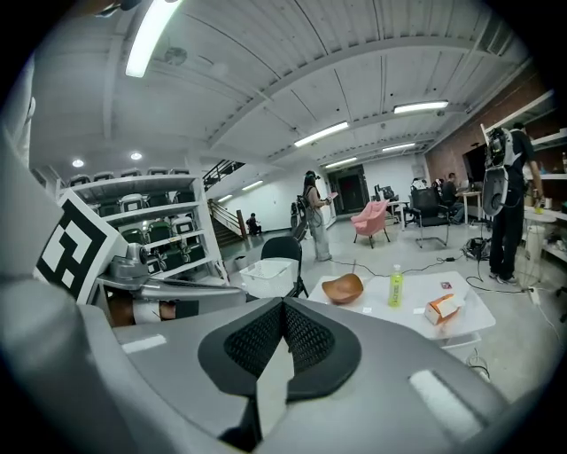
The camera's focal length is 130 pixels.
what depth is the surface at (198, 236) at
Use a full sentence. The distance from the camera to the surface at (198, 236) is 2.21 m.
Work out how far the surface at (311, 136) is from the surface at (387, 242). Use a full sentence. A straight line from the surface at (311, 136) to the surface at (387, 242) would be 2.68 m long.
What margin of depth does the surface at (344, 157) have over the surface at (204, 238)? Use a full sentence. The additional distance from the camera to the surface at (344, 157), beyond the surface at (204, 238), is 2.34 m.
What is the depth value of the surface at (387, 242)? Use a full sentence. The surface at (387, 242) lies at roughly 2.31 m from the camera.
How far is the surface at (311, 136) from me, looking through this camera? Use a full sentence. The scene depth at the surface at (311, 136) is 2.40 m.
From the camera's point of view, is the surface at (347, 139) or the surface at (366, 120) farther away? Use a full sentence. From the camera's viewpoint, the farther of the surface at (366, 120) and the surface at (347, 139) is the surface at (347, 139).
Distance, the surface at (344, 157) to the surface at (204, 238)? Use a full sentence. In the real scene, the surface at (344, 157) and the surface at (204, 238) are separated by 5.29 m, point to point.
